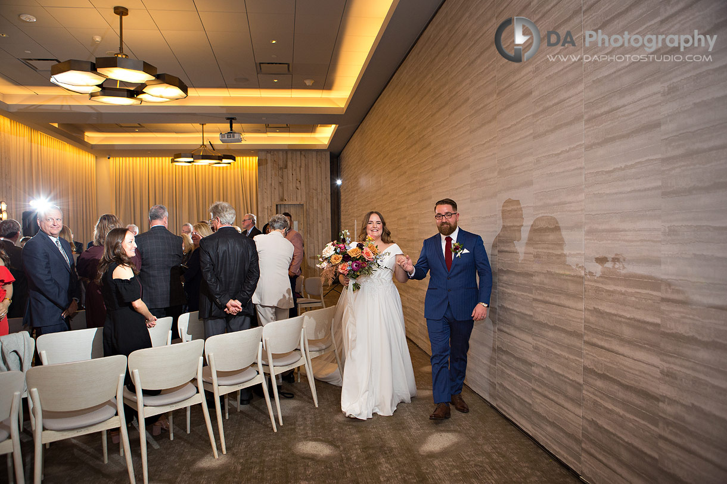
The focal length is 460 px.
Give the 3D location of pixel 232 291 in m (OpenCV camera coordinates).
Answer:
(-1.23, 0.47, 4.29)

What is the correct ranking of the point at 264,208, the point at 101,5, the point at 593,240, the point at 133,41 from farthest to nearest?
the point at 264,208, the point at 133,41, the point at 101,5, the point at 593,240

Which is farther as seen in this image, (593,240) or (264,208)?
(264,208)

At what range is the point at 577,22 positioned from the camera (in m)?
2.81

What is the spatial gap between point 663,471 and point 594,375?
1.94ft

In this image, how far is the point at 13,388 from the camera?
8.21ft

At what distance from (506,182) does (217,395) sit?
283 centimetres

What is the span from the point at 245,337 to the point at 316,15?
454cm

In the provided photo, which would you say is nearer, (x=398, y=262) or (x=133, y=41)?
(x=398, y=262)

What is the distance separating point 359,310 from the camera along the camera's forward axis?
13.3 feet

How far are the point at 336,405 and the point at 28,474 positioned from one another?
2295mm

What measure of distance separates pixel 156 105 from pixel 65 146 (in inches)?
211

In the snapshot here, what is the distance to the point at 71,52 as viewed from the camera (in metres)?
7.22

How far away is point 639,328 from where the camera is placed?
2.36 metres

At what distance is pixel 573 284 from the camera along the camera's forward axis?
2.89 metres

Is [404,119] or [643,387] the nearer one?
[643,387]

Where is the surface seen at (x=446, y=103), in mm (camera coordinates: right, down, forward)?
(932, -1567, 5152)

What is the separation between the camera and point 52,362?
3.34 m

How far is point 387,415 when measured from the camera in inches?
153

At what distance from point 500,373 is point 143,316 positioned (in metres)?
2.94

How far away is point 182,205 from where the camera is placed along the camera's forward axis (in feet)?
50.6

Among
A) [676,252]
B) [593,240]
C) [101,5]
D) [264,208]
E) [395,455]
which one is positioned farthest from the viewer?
[264,208]

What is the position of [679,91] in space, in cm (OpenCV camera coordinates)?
(146, -70, 212)
